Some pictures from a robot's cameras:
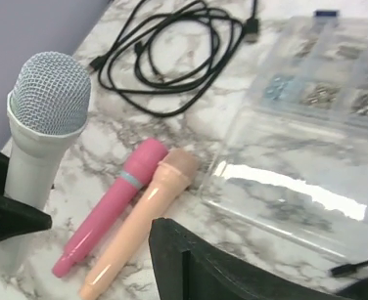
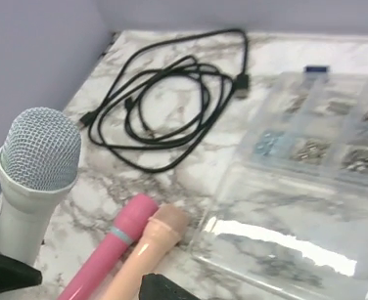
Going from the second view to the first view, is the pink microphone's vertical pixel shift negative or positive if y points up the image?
positive
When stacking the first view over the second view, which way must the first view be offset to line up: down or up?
down
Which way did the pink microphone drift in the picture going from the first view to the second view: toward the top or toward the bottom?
toward the bottom
